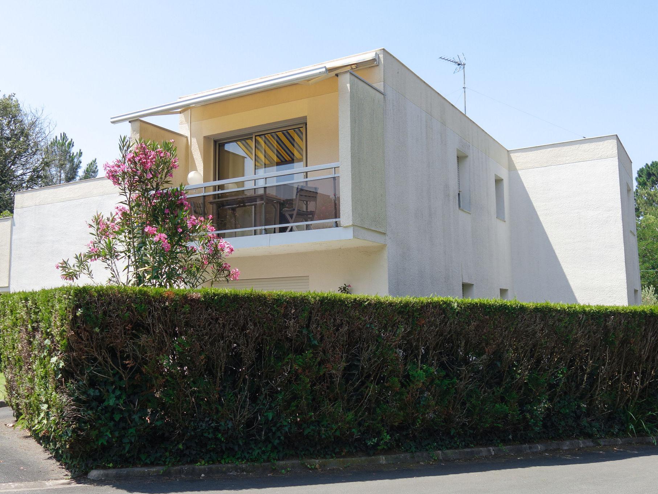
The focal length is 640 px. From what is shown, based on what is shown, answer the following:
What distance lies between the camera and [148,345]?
7782mm

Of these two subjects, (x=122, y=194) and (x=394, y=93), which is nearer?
(x=122, y=194)

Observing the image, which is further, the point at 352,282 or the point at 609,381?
the point at 352,282

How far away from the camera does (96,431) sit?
7.52 meters

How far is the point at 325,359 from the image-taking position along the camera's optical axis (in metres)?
8.74

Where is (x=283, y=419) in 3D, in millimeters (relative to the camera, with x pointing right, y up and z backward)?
(-593, -2242, -8377)

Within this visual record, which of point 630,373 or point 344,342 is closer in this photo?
point 344,342

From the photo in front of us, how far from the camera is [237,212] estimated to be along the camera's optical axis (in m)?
13.6

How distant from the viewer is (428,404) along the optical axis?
9314mm

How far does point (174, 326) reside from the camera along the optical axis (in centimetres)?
801

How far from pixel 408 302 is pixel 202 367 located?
3.20 metres

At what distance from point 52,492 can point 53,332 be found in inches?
75.3

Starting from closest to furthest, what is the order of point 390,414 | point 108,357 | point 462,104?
1. point 108,357
2. point 390,414
3. point 462,104

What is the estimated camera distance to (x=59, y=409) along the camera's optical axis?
7.59 m

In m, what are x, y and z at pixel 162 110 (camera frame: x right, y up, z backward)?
(-3.69, 3.03, -14.19)

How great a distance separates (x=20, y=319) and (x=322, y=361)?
4557mm

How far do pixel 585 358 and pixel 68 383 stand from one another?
27.2 ft

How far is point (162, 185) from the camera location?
1182 centimetres

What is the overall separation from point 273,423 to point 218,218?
20.8 feet

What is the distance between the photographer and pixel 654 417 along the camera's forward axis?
38.9 ft

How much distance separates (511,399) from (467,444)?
3.30ft

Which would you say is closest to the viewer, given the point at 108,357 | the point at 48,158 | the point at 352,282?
the point at 108,357

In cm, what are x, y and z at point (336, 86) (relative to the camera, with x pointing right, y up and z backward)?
(16, 360, -1439)
